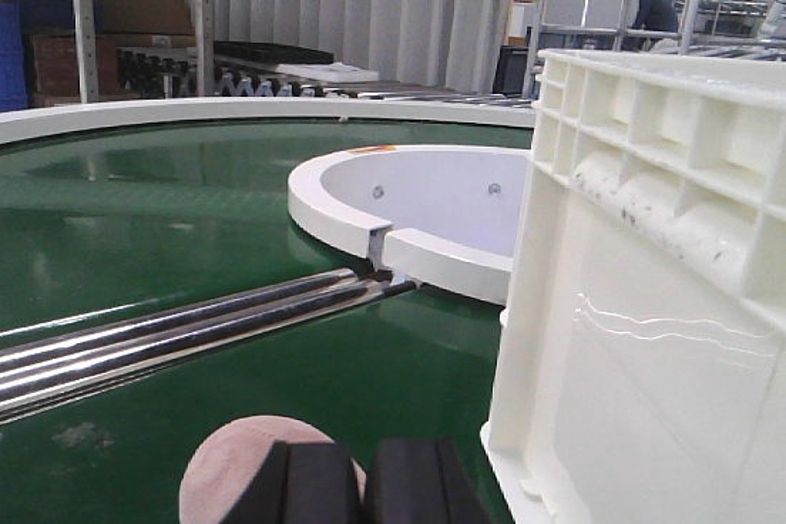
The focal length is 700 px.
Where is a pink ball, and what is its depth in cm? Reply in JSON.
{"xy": [229, 476], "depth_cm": 30.8}
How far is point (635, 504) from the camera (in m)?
0.269
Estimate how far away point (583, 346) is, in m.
0.322
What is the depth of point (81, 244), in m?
0.700
